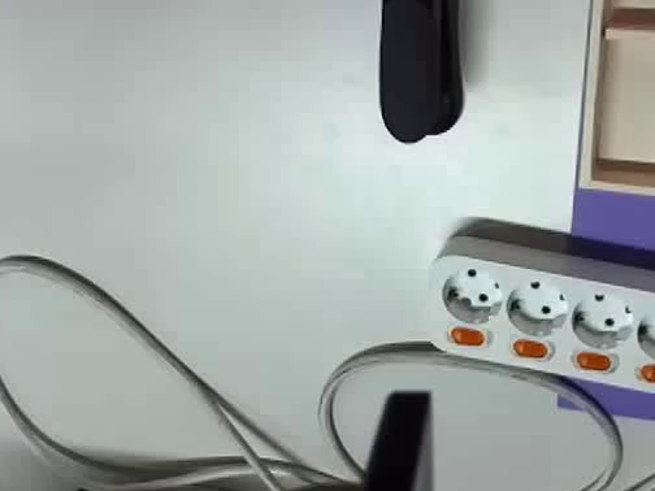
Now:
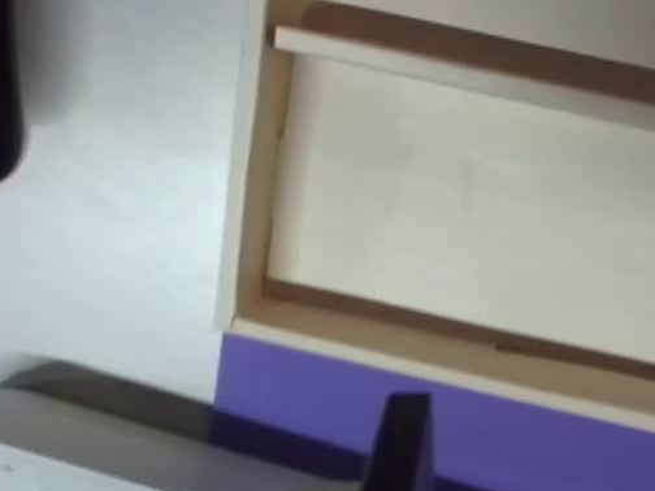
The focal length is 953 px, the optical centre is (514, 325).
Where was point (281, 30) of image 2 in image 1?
[608, 29]
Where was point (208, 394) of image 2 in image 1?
[567, 227]
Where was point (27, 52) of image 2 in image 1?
[467, 55]
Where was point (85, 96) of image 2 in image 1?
[497, 74]
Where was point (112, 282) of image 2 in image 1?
[513, 171]
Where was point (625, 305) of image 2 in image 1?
out of view
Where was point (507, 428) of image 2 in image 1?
out of view
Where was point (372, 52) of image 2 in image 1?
out of view
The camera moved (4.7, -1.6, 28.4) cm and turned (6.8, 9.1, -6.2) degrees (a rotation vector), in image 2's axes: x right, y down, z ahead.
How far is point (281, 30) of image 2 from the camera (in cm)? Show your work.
Match in image 1: (608, 29)
Lens distortion: small
Without the rotation = (608, 29) rotated by (-6.8, -9.1, 6.2) degrees = (480, 154)
Disparity in x = 480 - 281 = 199 px
Pixels from centre = 480 - 514 = -34 px
Depth = (focal length * move right - pixels from centre * move ahead) / disparity = (953 * 4.7 - (-34) * 28.4) / 199 = (4479.1 - (-965.6)) / 199 = 5444.7 / 199 = 27.4 cm
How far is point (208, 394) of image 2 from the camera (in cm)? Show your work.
Match in image 1: (567, 227)
Lens distortion: small
Without the rotation = (567, 227) rotated by (-6.8, -9.1, 6.2) degrees = (420, 338)
Disparity in x = 420 - 208 = 212 px
Pixels from centre = 420 - 514 = -94 px
Depth = (focal length * move right - pixels from centre * move ahead) / disparity = (953 * 4.7 - (-94) * 28.4) / 212 = (4479.1 - (-2669.6)) / 212 = 7148.7 / 212 = 33.7 cm
